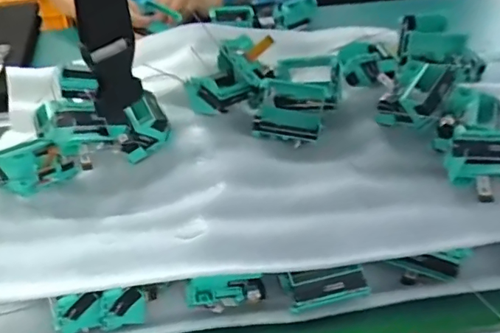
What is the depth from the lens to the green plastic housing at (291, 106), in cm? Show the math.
Edges: (296, 58), (297, 146)
True size parallel to the image plane ~ 9.5 cm
Size in pixels = sqrt((297 - 296)**2 + (146 - 58)**2) = 88 px
Focal length ~ 490 px
Depth = focal length * true size / size in pixels = 490 * 9.5 / 88 = 52.9 cm
